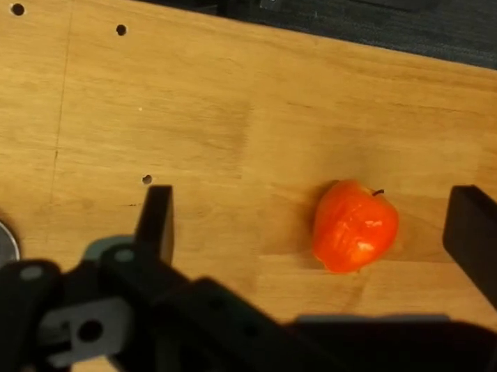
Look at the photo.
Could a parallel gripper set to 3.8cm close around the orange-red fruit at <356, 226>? No.
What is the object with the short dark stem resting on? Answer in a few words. A light wooden surface
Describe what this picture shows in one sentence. A black robotic gripper is open above a light wooden surface with a shiny orange-red fruit, possibly artificial, lying on it.
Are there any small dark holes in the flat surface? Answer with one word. Yes
